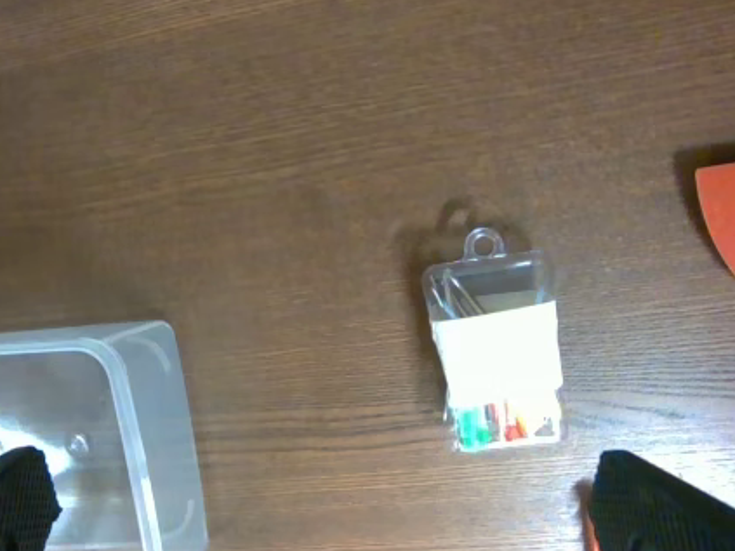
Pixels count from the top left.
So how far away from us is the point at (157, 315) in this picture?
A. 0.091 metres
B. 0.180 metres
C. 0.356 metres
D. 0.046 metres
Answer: C.
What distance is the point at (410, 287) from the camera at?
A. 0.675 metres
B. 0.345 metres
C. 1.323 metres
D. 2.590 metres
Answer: B.
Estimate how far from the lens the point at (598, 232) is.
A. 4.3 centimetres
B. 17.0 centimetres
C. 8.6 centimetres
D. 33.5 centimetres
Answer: D.
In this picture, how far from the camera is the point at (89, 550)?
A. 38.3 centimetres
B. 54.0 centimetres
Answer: A.
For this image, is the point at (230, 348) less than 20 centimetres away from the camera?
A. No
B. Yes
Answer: A.
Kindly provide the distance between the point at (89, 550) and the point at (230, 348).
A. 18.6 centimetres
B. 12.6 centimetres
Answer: A.
